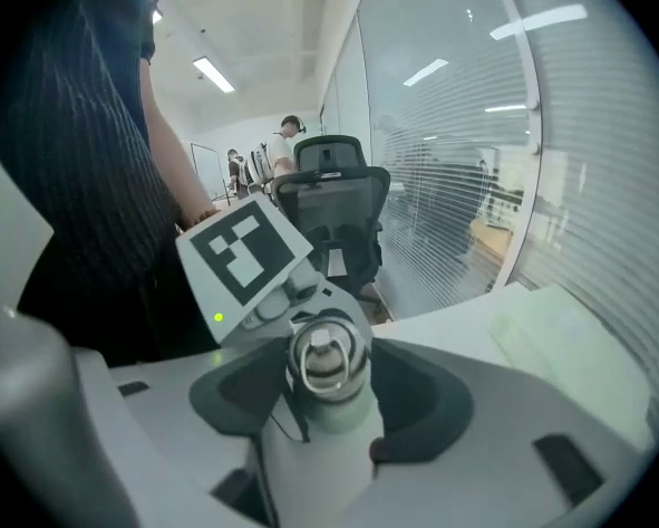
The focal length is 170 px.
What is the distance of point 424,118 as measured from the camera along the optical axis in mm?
518

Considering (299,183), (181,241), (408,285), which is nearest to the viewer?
(181,241)

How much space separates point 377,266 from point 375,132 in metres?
0.917

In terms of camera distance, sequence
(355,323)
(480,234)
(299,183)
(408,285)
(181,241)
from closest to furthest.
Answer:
1. (181,241)
2. (355,323)
3. (480,234)
4. (299,183)
5. (408,285)

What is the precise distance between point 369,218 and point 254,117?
3830 millimetres

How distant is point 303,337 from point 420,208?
0.833 metres

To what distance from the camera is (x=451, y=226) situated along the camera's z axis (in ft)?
1.849

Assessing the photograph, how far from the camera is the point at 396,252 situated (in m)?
1.053

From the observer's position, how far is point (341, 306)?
0.535 feet

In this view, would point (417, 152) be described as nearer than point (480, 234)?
No

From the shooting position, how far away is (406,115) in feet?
2.008

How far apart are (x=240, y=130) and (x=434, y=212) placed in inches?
159.05

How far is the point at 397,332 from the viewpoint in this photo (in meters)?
0.262

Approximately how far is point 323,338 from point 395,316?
3.906ft

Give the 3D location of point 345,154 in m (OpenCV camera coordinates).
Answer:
(0.064, -0.441, 0.600)

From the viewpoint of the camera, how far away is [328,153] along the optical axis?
55.8 centimetres

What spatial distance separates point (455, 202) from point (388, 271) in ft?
2.398

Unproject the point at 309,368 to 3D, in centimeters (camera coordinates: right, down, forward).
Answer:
(-1.4, 7.4, 10.8)

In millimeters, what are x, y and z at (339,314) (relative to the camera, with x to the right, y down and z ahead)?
(10, 50, 162)

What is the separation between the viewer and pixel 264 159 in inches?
62.67

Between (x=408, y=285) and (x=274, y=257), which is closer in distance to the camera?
(x=274, y=257)

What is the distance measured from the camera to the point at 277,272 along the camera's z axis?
0.122 metres

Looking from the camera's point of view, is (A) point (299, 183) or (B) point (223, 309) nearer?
(B) point (223, 309)
